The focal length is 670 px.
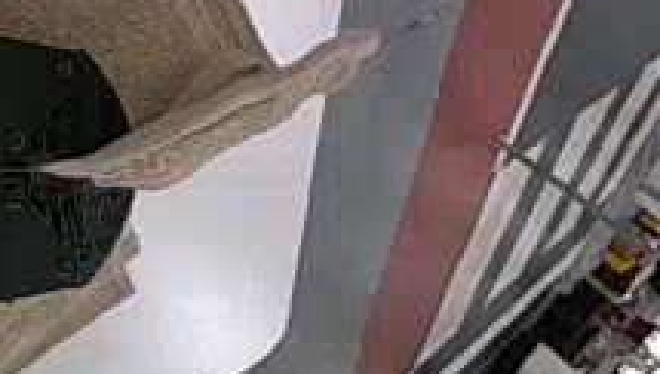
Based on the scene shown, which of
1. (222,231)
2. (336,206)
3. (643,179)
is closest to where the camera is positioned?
(222,231)

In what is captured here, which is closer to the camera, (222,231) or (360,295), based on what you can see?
(222,231)

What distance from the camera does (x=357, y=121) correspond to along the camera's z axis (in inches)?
94.39

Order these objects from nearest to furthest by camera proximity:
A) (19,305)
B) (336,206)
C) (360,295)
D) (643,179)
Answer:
(19,305) < (336,206) < (360,295) < (643,179)

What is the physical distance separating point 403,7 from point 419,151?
2.918 feet

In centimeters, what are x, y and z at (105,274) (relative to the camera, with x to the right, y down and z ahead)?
(-15.6, 6.1, 47.1)

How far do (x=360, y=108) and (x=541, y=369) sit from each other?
21.236 ft

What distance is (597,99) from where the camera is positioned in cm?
444.4

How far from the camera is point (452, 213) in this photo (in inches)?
147.53

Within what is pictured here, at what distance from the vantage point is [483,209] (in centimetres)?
410.3

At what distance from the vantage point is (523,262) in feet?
18.61

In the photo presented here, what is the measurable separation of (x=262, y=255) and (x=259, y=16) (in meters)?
0.28

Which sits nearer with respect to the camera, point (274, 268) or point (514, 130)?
point (274, 268)

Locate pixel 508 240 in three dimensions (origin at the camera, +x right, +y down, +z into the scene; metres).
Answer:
(1.332, 0.398, 4.935)

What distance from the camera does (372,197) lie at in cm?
289.8

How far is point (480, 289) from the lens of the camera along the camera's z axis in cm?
523.1

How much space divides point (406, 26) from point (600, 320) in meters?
7.49

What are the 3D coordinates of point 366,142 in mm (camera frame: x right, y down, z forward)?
(143, -172, 2543)

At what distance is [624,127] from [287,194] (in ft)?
18.09

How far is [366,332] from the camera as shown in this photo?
156.07 inches

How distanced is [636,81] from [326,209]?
333.5cm

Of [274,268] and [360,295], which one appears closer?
[274,268]

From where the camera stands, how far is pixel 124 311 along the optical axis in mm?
551
